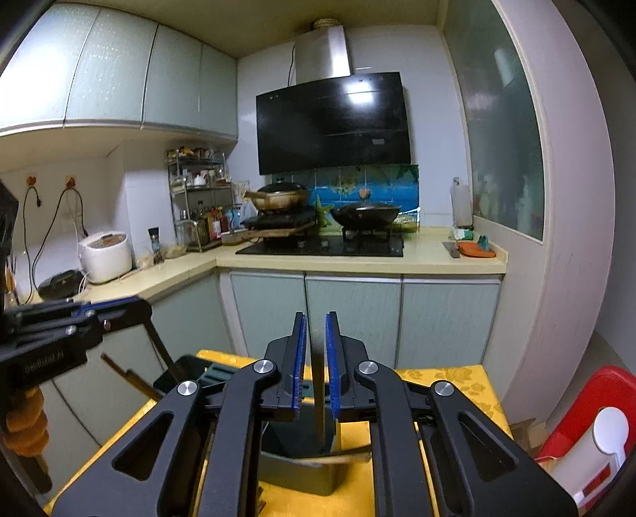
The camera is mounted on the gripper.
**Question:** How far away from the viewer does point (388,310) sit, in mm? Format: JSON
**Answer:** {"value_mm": 848}

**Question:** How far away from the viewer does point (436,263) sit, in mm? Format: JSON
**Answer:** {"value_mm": 752}

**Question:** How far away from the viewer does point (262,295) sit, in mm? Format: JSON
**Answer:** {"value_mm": 1015}

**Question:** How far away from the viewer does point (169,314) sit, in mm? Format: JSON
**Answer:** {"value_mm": 801}

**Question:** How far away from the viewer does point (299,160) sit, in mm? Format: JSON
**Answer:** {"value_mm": 1232}

